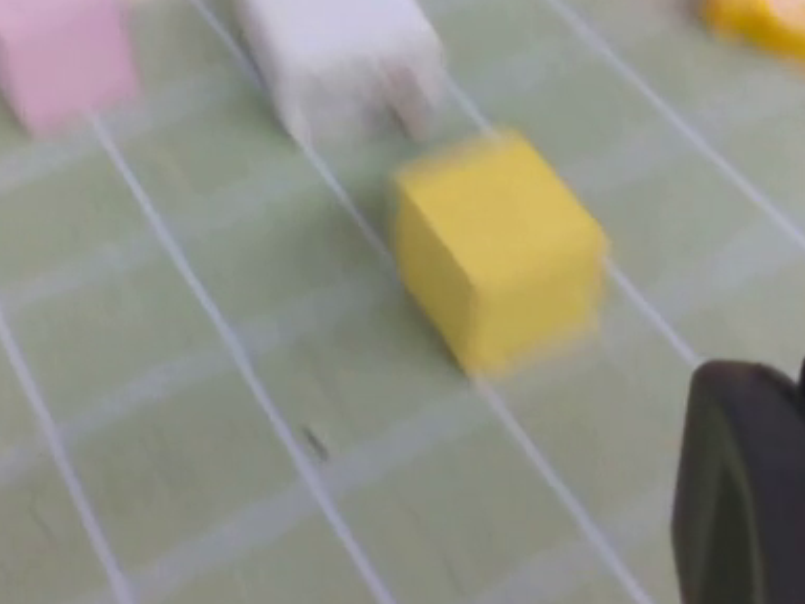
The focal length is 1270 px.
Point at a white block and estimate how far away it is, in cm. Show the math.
Location: (344, 45)
Endpoints: (260, 69), (416, 2)
Size in pixels = sqrt((416 - 260)**2 + (69 - 2)**2) = 170 px
Actual size ~ 4.8 cm
Distance = focal length * actual size / size in pixels = 1270 * 4.8 / 170 = 35.9 cm
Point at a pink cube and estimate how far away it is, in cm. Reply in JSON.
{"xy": [51, 17], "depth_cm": 34.8}
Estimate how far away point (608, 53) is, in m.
0.386
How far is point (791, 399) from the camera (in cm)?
10.3
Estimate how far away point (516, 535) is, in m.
0.285
